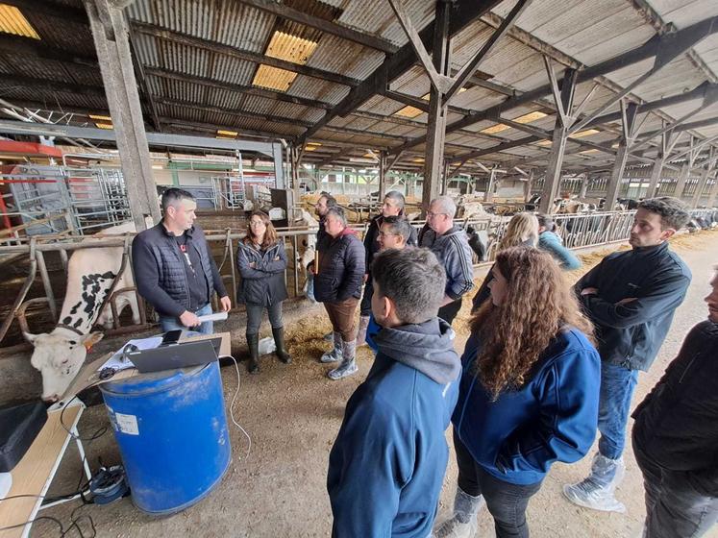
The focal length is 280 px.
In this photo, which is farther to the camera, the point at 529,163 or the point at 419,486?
the point at 529,163

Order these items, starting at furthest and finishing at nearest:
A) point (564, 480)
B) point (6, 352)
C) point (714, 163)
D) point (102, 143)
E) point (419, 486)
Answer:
point (714, 163)
point (102, 143)
point (6, 352)
point (564, 480)
point (419, 486)

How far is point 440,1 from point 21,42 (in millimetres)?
6972

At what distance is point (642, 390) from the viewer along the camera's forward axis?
2928 mm

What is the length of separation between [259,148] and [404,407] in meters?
6.24

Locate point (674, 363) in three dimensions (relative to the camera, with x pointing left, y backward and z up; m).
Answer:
(-1.42, -1.25, -0.43)

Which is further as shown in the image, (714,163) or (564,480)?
(714,163)

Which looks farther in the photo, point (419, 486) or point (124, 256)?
point (124, 256)

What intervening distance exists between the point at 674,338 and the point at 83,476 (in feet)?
22.1

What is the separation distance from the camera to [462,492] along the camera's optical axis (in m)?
1.58

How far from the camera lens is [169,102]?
300 inches

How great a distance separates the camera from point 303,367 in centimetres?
325

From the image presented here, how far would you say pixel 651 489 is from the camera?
133cm

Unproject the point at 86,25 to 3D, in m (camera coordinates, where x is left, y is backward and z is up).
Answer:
(4.24, -4.33, 3.80)

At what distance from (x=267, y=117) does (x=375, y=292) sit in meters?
10.3

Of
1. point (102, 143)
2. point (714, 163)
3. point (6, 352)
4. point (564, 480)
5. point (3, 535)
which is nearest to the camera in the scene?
point (3, 535)

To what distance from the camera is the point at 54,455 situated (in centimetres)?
145

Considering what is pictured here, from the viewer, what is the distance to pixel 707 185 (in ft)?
94.4

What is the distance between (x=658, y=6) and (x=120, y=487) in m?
8.66

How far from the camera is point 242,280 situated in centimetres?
288

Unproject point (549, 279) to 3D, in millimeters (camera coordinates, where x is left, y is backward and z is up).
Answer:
(-750, -1094, -40)

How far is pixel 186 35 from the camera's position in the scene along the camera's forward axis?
475cm

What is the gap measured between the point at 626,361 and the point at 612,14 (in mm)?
5854
